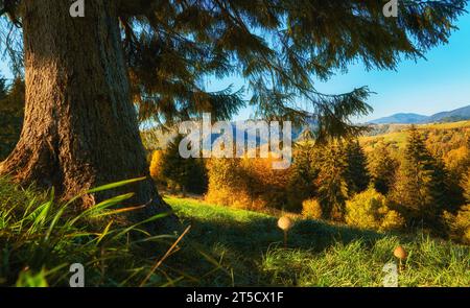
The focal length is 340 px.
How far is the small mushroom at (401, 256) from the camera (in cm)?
251.9
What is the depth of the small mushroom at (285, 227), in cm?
303.5
